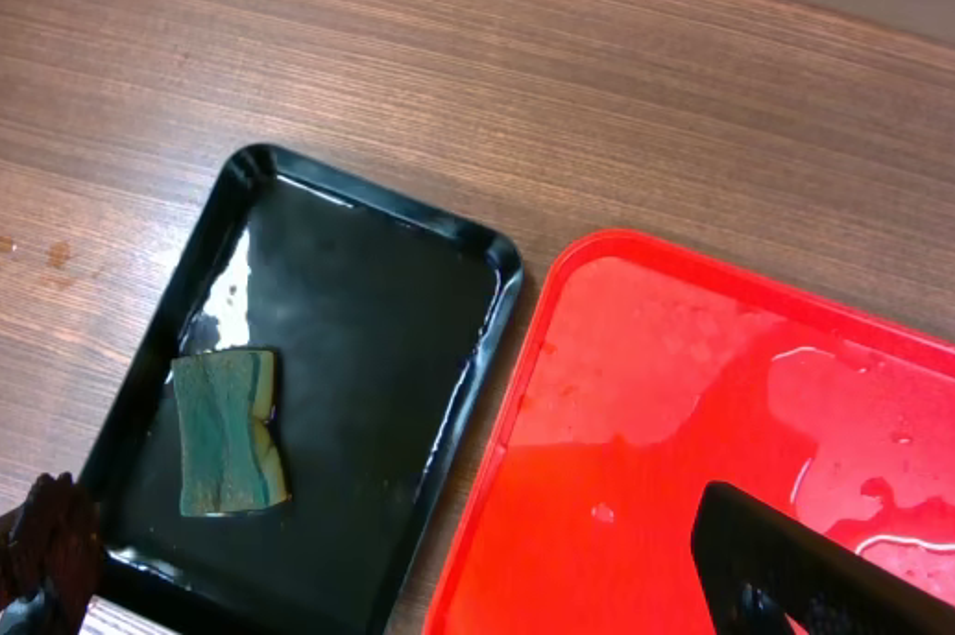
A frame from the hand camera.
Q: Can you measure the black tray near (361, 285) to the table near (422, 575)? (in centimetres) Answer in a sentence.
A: Measured point to point, the black tray near (361, 285) and the table near (422, 575) are 17.7 cm apart.
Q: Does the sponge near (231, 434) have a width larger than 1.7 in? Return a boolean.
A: True
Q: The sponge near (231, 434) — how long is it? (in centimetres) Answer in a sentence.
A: Based on the photo, the length of the sponge near (231, 434) is estimated at 9.7 cm.
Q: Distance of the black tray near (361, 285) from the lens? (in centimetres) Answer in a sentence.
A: Along the camera's viewing axis, the black tray near (361, 285) is 37.6 cm out.
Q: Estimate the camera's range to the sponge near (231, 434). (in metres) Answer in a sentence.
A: The distance between the lens and the sponge near (231, 434) is 0.356 m.
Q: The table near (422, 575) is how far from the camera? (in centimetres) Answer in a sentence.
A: The z-distance from the camera to the table near (422, 575) is 35.1 cm.
